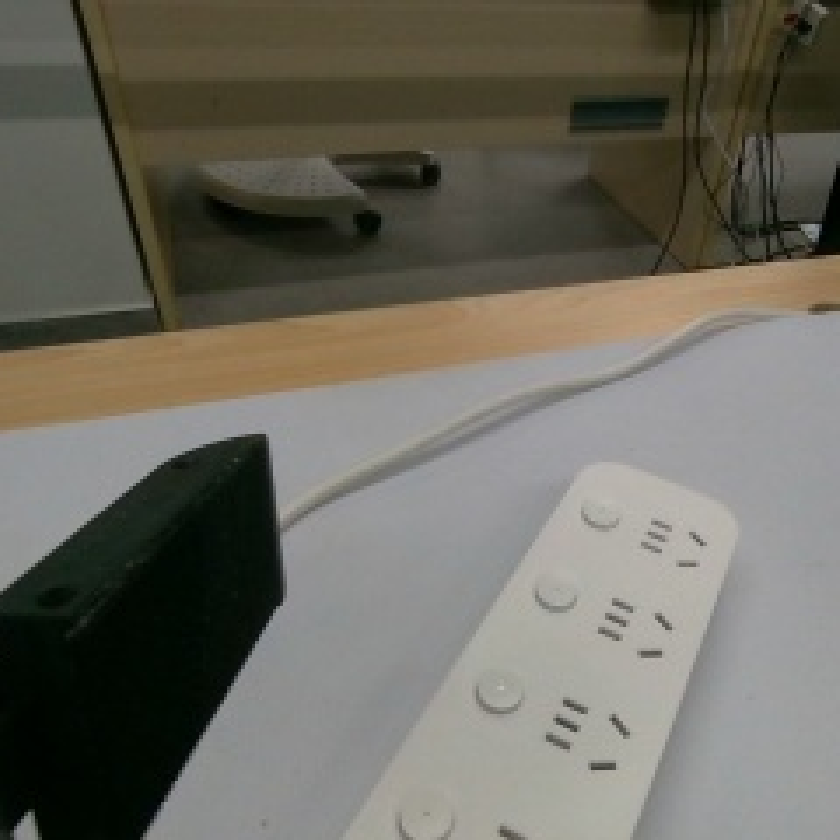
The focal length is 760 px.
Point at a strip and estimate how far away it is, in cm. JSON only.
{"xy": [561, 673], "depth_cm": 23.6}
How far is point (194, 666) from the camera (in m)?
0.078
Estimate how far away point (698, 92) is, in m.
1.528
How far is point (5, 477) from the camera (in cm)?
31.2
